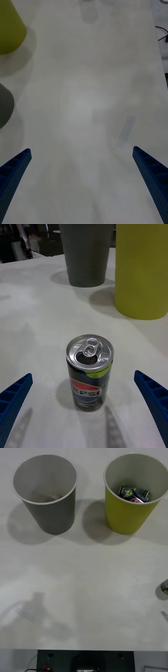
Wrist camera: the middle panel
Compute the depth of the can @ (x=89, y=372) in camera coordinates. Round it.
Depth: 0.13 metres.
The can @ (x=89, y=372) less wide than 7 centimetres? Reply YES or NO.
YES
